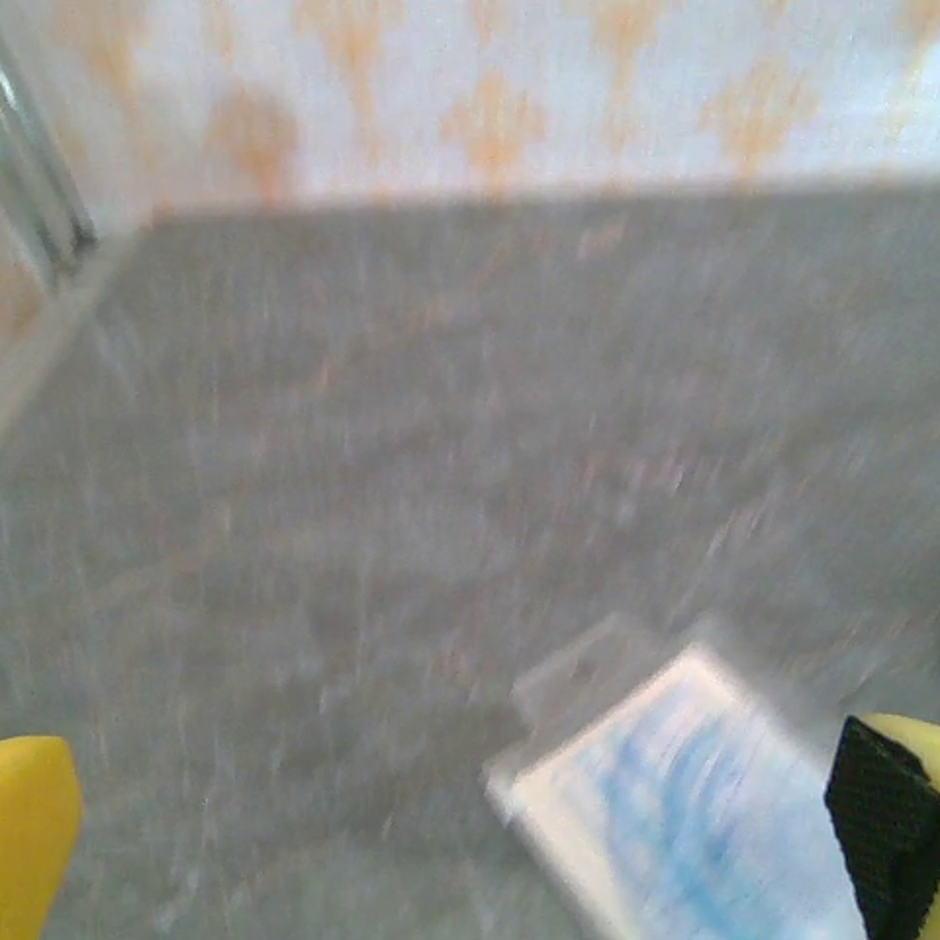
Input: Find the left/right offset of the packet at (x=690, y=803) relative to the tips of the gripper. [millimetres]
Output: Right by 66 mm
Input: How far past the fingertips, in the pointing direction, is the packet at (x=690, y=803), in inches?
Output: 3.2 in
